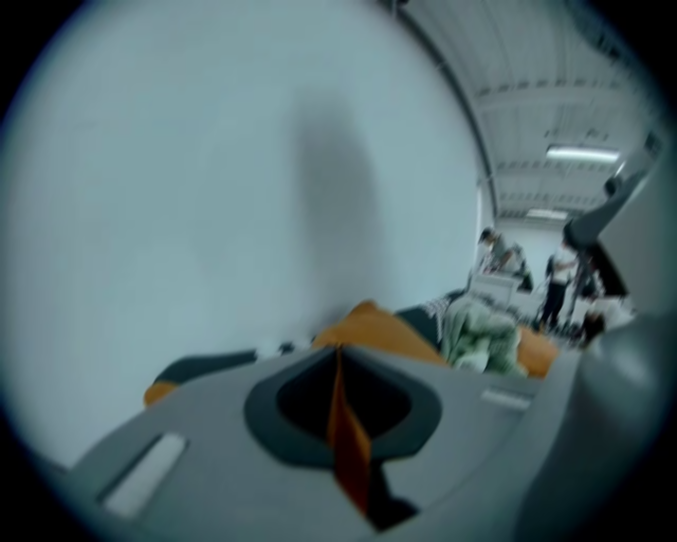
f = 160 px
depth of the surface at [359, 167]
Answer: 336 mm
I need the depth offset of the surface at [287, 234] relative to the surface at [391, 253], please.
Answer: -186 mm
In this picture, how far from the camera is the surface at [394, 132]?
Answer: 398 mm
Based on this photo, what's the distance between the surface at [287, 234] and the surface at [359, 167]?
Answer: 236 mm
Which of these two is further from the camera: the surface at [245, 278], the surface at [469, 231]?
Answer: the surface at [469, 231]
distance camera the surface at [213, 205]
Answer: 187 mm
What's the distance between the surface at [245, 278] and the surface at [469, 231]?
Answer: 1523 mm
